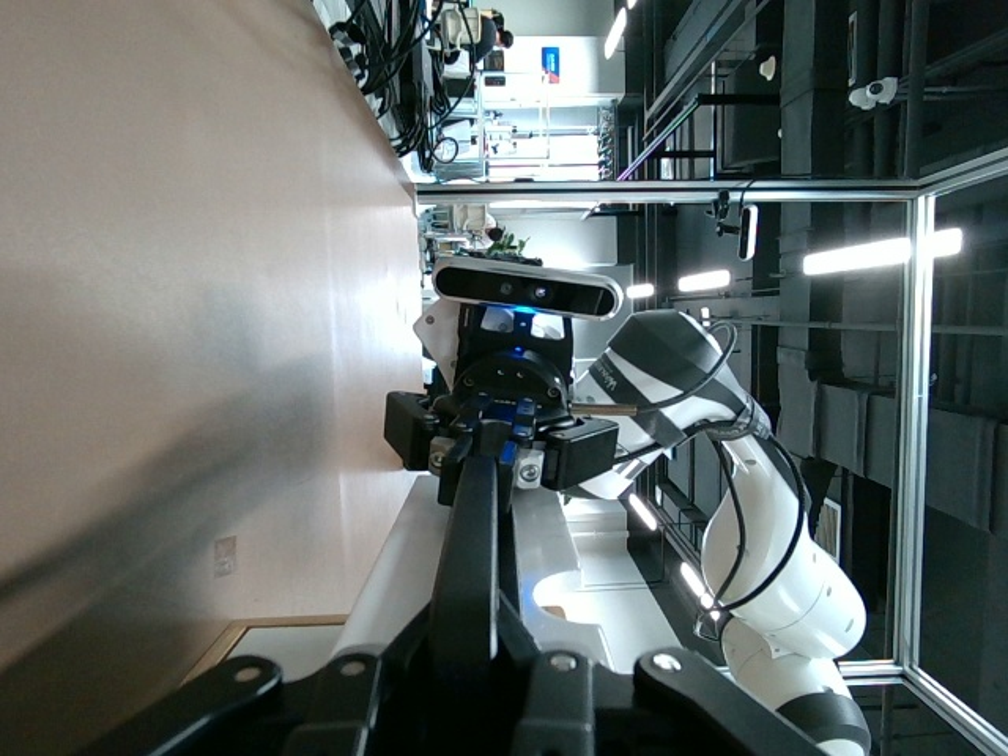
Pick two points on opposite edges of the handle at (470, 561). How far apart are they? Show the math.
Real span: about 1.4 cm
Endpoints: (439, 560), (497, 562)
Span in pixels = sqrt((497 - 439)^2 + (562 - 560)^2) = 58 px
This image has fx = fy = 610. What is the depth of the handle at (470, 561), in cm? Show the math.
Depth = focal length * real span / span in pixels = 610 * 1.4 / 58 = 14.7 cm
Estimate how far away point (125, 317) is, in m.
0.284
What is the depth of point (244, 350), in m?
0.423
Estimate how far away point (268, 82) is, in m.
0.476
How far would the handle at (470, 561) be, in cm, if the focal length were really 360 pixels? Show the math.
Depth = focal length * real span / span in pixels = 360 * 1.4 / 58 = 8.7 cm
